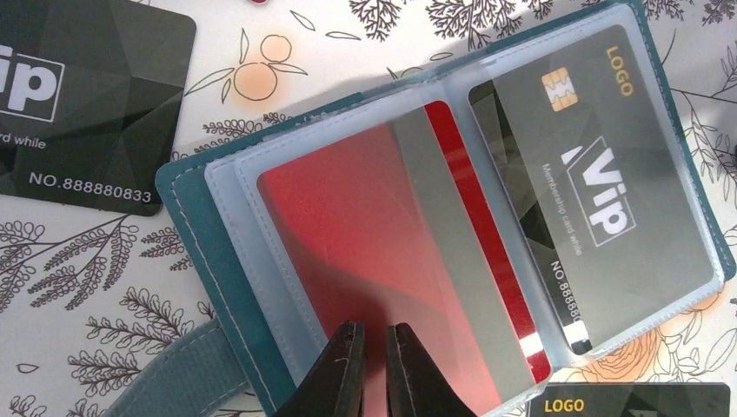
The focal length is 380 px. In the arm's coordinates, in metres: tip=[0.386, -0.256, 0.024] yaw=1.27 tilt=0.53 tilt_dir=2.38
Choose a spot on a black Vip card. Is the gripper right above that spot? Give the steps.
Black Vip card: pixel (96, 54)
Where the gripper would land: (377, 343)
Offset right in the picture ≈ -0.069 m
Offset up in the picture ≈ 0.075 m
Picture right, in the arm's axes = (cos(yaw), sin(yaw)) = (cos(1.27), sin(1.27)) = (0.296, 0.955)
Picture up, in the arm's axes = (-sin(yaw), cos(yaw)) = (-0.955, 0.296)
Move = offset right * picture right + offset up * picture up = -0.069 * (0.296, 0.955) + 0.075 * (-0.955, 0.296) = (-0.092, -0.044) m
New position = tip + move = (0.386, -0.256) + (-0.092, -0.044) = (0.294, -0.300) m
Distance to move = sqrt((-0.092)^2 + (-0.044)^2) = 0.102 m
Lined up (within 0.02 m)? 0.102 >= 0.02, so no
